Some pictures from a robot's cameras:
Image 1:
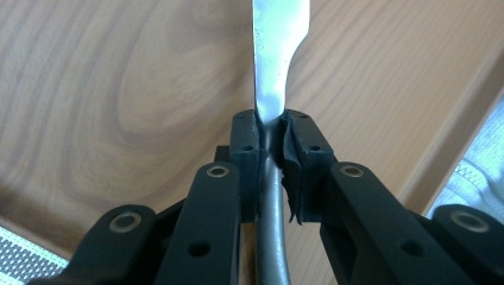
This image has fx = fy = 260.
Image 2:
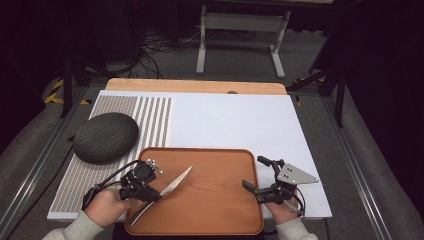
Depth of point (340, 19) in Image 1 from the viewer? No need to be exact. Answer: 5 inches
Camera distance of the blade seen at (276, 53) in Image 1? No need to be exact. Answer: 3 inches
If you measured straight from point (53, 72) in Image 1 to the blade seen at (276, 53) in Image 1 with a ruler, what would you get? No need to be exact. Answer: 3 inches
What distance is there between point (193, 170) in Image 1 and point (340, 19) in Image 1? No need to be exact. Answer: 4 inches
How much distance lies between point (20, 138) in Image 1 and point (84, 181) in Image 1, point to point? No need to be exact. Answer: 1 inch
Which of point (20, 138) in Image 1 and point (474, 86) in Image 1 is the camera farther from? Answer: point (474, 86) in Image 1
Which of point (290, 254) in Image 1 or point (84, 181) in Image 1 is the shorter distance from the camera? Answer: point (84, 181) in Image 1
